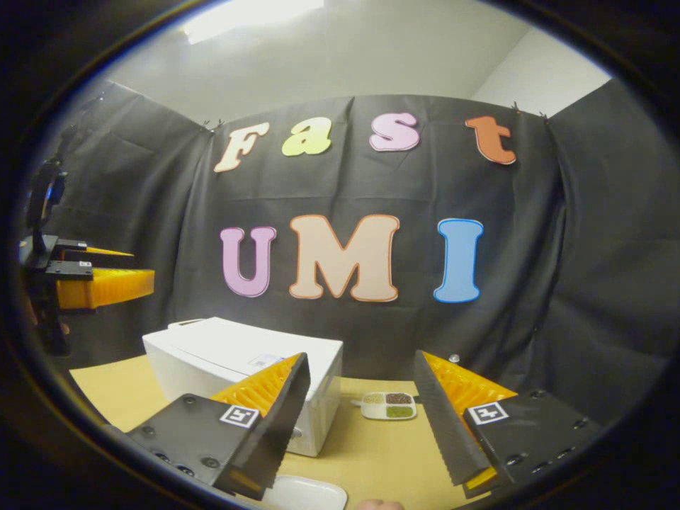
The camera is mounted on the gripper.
range to the spot at pixel (308,329) (millimeters): 744
the spot at pixel (339,338) camera distance (millimeters): 716
the spot at pixel (316,399) depth value (millimeters): 299
